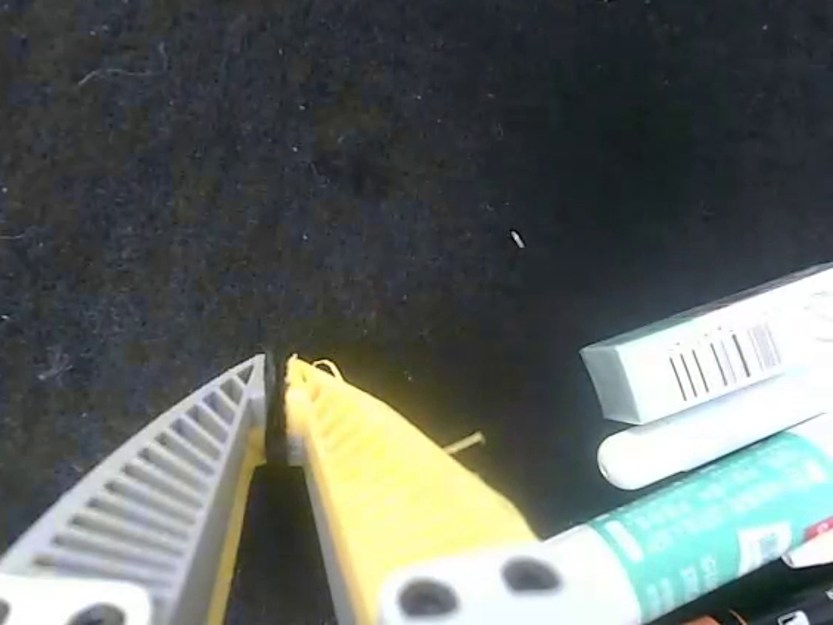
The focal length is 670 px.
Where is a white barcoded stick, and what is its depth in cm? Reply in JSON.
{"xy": [714, 353], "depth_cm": 14.7}
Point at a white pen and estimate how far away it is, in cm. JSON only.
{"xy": [693, 441], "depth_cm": 14.9}
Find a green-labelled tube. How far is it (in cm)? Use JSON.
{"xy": [714, 522], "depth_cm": 13.8}
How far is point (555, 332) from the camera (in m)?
0.156
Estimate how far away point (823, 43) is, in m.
0.168
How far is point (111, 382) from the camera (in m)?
0.149
